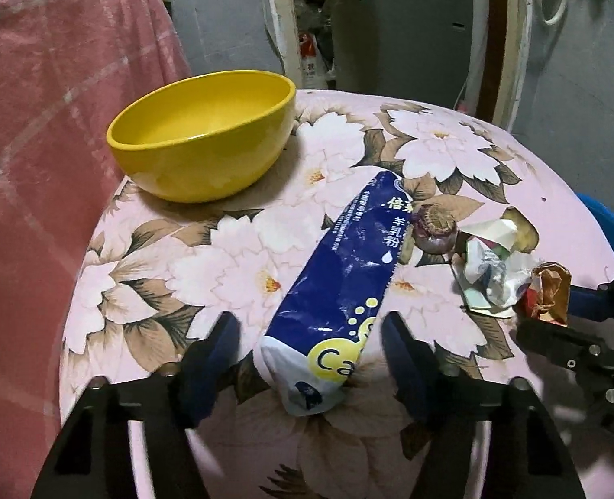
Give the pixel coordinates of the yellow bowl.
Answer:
(201,134)

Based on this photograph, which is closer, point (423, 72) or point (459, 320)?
point (459, 320)

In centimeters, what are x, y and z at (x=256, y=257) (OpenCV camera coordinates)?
(-2.7, 0.4, 14.4)

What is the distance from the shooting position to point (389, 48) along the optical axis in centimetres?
73.3

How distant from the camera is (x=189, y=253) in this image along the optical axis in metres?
0.142

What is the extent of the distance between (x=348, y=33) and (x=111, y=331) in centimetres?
127.3

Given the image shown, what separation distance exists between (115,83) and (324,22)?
1371mm

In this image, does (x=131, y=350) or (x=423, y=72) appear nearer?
(x=131, y=350)

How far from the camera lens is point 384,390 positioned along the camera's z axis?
0.095 m

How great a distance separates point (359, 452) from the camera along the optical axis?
7.8cm

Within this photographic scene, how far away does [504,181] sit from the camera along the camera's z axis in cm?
17.2

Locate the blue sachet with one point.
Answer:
[340, 286]

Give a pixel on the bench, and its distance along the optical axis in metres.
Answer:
(501,199), 0.166 metres

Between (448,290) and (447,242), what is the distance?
1.21 inches

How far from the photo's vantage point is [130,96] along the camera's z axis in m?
0.205

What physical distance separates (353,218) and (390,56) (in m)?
0.970

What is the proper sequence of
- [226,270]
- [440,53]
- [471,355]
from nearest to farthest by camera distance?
1. [471,355]
2. [226,270]
3. [440,53]

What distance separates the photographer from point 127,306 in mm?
112

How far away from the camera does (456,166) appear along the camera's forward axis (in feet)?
0.588

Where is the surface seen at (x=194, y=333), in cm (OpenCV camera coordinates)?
(-5.2, 3.9, 11.1)
